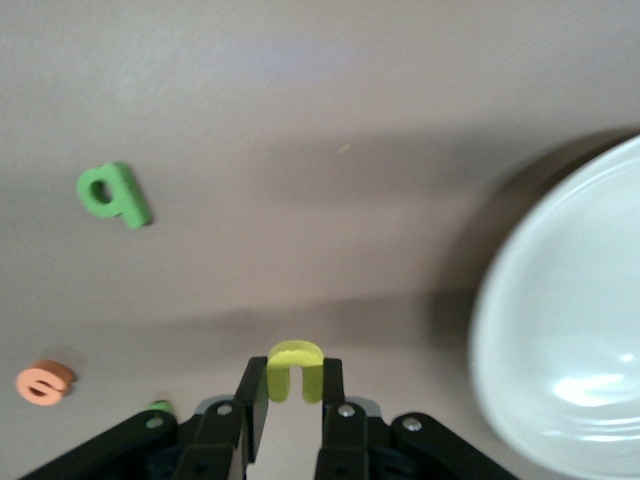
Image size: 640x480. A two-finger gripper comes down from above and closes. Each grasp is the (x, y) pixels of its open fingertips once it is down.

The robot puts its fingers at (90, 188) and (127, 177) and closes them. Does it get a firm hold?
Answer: No

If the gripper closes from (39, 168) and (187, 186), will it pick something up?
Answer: Yes

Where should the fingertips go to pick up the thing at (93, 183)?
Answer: [[73, 211], [159, 184]]

